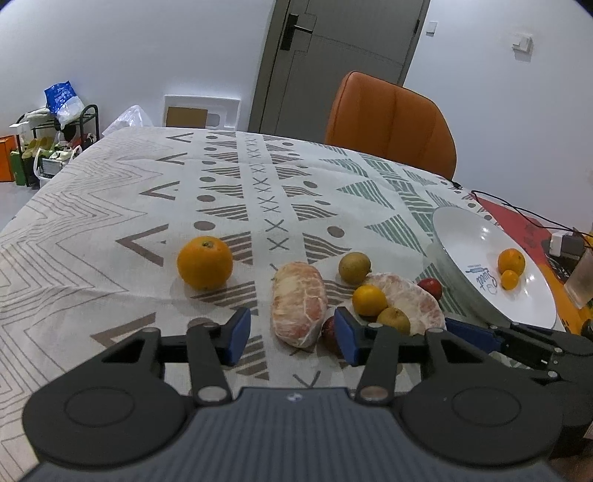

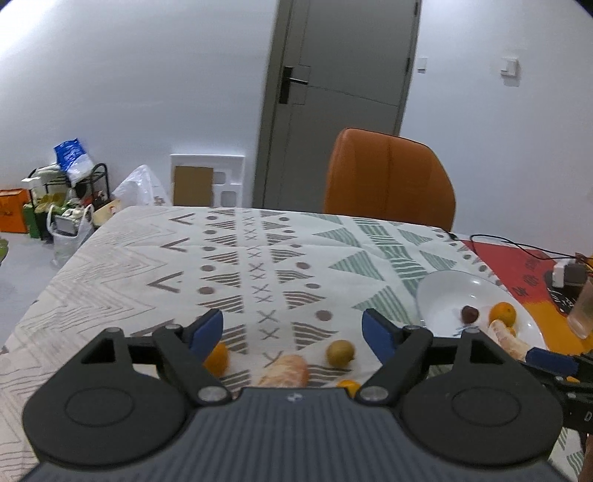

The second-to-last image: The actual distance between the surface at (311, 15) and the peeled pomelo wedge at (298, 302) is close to one thousand six hundred thirty millimetres.
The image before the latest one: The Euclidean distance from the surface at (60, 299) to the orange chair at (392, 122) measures eight hundred fifty-four millimetres.
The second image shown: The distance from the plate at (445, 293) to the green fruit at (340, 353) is one hundred ninety-one millimetres.
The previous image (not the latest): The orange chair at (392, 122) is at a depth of seven hundred thirty-one millimetres.
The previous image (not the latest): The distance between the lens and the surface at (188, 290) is one hundred eighty-two millimetres.
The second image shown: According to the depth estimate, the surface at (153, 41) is one thousand one hundred millimetres from the camera.
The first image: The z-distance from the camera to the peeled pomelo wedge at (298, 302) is one hundred seventy-nine millimetres.
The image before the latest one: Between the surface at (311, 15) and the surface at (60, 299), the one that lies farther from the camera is the surface at (311, 15).
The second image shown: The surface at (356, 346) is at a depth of two hundred sixty-one millimetres.
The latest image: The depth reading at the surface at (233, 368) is two hundred twenty-three millimetres.
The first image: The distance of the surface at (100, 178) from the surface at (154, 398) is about three hundred three millimetres.
